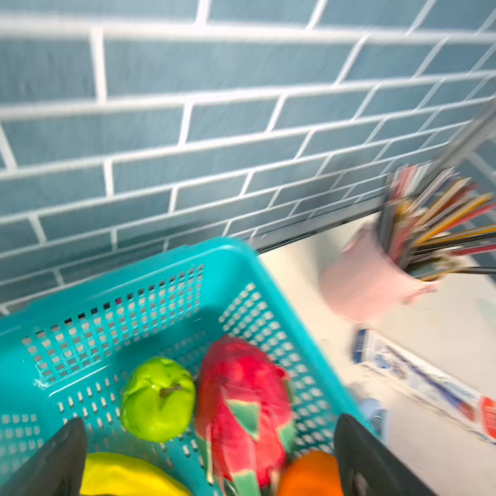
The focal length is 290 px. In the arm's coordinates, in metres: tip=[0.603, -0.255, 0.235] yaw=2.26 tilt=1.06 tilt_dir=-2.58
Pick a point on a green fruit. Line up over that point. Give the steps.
Green fruit: pixel (160, 391)
Going straight down, the gripper lands at: (151, 453)
Gap right in the image ≈ -0.001 m
Gap up in the image ≈ 0.040 m
Image right, in the arm's axes = (cos(yaw), sin(yaw)) = (cos(2.26), sin(2.26)) = (-0.636, 0.772)
Image up, in the arm's axes = (-sin(yaw), cos(yaw)) = (-0.772, -0.636)
Move = gap right × image right + gap up × image up = -0.001 × (-0.636, 0.772) + 0.040 × (-0.772, -0.636) = (-0.030, -0.026) m
Goal = tip + move = (0.603, -0.255) + (-0.030, -0.026) = (0.573, -0.281) m
Length of the move = √((-0.030)² + (-0.026)²) = 0.040 m
Lined up before moving (within 0.02 m)? 0.040 ≥ 0.02, so no
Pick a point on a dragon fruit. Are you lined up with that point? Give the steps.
Dragon fruit: pixel (243, 422)
Going straight down, the gripper lands at: (151, 453)
Gap right in the image ≈ 0.060 m
Gap up in the image ≈ 0.016 m
Image right, in the arm's axes = (cos(yaw), sin(yaw)) = (cos(2.26), sin(2.26)) = (-0.636, 0.772)
Image up, in the arm's axes = (-sin(yaw), cos(yaw)) = (-0.772, -0.636)
Move = gap right × image right + gap up × image up = 0.060 × (-0.636, 0.772) + 0.016 × (-0.772, -0.636) = (-0.051, 0.036) m
Goal = tip + move = (0.603, -0.255) + (-0.051, 0.036) = (0.552, -0.219) m
Length of the move = √((-0.051)² + 0.036²) = 0.062 m
Lined up (within 0.02 m)? 0.062 ≥ 0.02, so no
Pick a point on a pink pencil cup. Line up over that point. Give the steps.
Pink pencil cup: pixel (366, 284)
Going straight down, the gripper lands at: (151, 453)
Gap right in the image ≈ 0.233 m
Gap up in the image ≈ 0.158 m
Image right, in the arm's axes = (cos(yaw), sin(yaw)) = (cos(2.26), sin(2.26)) = (-0.636, 0.772)
Image up, in the arm's axes = (-sin(yaw), cos(yaw)) = (-0.772, -0.636)
Move = gap right × image right + gap up × image up = 0.233 × (-0.636, 0.772) + 0.158 × (-0.772, -0.636) = (-0.270, 0.079) m
Goal = tip + move = (0.603, -0.255) + (-0.270, 0.079) = (0.333, -0.176) m
Length of the move = √((-0.270)² + 0.079²) = 0.281 m
Lined up before moving (within 0.02 m)? 0.281 ≥ 0.02, so no
